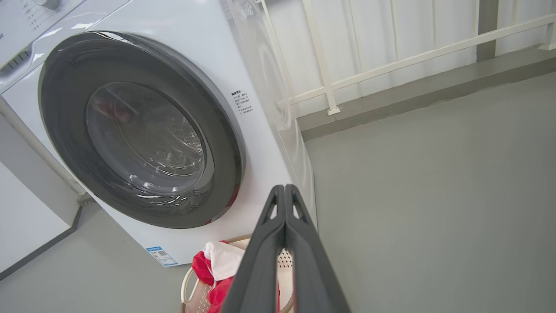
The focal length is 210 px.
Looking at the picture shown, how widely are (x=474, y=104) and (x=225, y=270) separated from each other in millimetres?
1280

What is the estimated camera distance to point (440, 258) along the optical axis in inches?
19.20

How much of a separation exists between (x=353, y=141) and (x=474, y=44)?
0.809 metres

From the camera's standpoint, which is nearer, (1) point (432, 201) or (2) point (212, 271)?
(2) point (212, 271)

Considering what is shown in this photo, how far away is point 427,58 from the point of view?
43.50 inches

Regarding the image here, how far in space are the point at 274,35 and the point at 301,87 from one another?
330 mm

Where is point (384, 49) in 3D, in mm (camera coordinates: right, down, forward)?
(611, -604, 1161)

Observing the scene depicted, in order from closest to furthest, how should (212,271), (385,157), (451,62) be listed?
(212,271) < (385,157) < (451,62)

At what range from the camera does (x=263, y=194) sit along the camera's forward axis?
54.9 cm

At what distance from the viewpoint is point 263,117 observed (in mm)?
447

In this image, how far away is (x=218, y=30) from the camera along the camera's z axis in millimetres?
373

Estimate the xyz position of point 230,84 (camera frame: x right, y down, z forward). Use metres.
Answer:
(-0.087, -0.144, 0.420)

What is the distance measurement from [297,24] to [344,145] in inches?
27.53

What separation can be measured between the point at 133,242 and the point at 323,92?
128.2 centimetres

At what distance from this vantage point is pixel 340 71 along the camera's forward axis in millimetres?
1245

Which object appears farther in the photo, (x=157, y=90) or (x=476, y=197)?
(x=476, y=197)

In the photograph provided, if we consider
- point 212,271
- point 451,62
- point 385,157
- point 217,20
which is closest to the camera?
point 217,20

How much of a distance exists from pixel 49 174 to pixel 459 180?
248.7cm

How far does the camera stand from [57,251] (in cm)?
130.6

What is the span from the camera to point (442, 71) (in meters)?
1.226

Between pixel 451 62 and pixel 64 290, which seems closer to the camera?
pixel 64 290

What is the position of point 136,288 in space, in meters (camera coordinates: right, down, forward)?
(-0.520, 0.490, 0.779)

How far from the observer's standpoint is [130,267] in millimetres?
896
